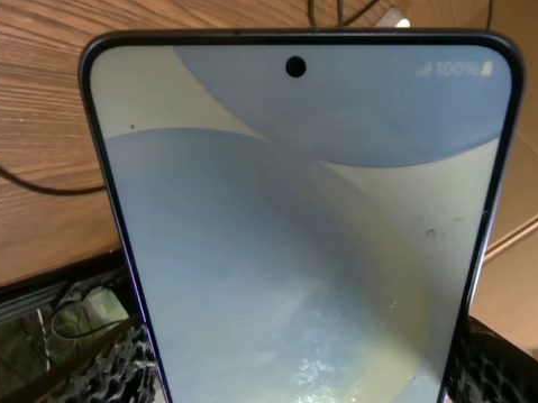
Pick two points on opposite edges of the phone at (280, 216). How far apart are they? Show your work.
Actual size: about 7.6 cm
Endpoints: (115, 216), (492, 216)
Size in pixels = 492 - 115 = 377 px
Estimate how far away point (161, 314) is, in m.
0.09
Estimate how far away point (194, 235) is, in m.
0.08
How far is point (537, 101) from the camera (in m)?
0.78
